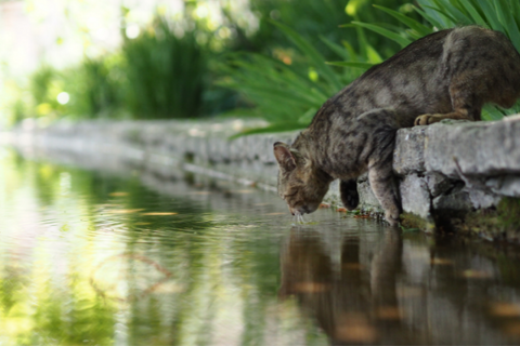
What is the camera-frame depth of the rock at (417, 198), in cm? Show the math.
Opposite edges: (414, 173), (421, 217)
Actual span parallel to the image plane ≈ 19.8 cm
Span in the image = √((421 - 414)² + (217 - 173)²) = 45 px
Focal length ≈ 640 px
Depth = focal length × actual span / span in the image = 640 × 19.8 / 45 = 281.6 cm
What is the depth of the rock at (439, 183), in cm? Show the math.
Opposite edges: (427, 184), (453, 184)
Actual span parallel to the image plane ≈ 11.0 cm
Span in the image = 453 - 427 = 26 px
Depth = focal length × actual span / span in the image = 640 × 11.0 / 26 = 270.8 cm
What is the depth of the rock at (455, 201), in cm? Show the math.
Opposite edges: (432, 203), (471, 202)
Actual span parallel to the image plane ≈ 16.3 cm
Span in the image = √((471 - 432)² + (203 - 202)²) = 39 px
Depth = focal length × actual span / span in the image = 640 × 16.3 / 39 = 267.5 cm
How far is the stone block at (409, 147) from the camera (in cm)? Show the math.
Opposite edges: (409, 127), (407, 174)
Actual span parallel to the image plane ≈ 20.2 cm
Span in the image = √((409 - 407)² + (174 - 127)²) = 47 px
Depth = focal length × actual span / span in the image = 640 × 20.2 / 47 = 275.1 cm
